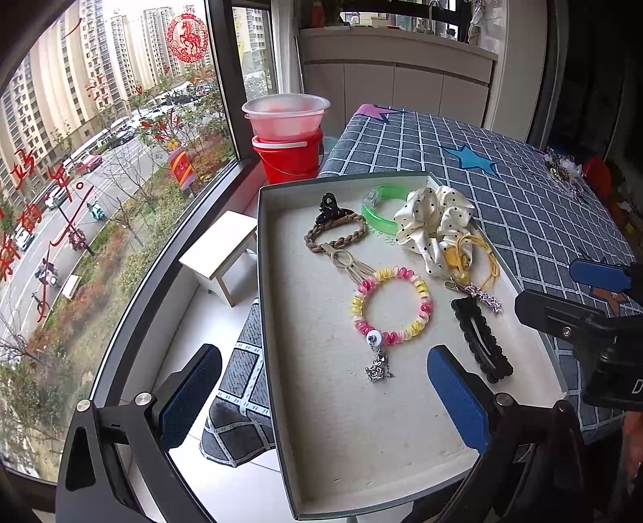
**Question:** how far away is the surface at 241,104 from the camera in this shot
A. 93.5 centimeters
B. 21.4 centimeters
C. 10.2 centimeters
D. 44.7 centimeters
**Answer:** A

**Question:** camera distance: the surface at 227,186 less than the surface at 284,312?
A. No
B. Yes
**Answer:** A

**Question:** Depth to the surface at 281,289, please.
A. 10.9 centimeters
B. 41.0 centimeters
C. 21.2 centimeters
**Answer:** C

**Question:** what depth is the surface at 243,162 at
A. 116.2 centimeters
B. 214.3 centimeters
C. 395.3 centimeters
D. 729.0 centimeters
**Answer:** A

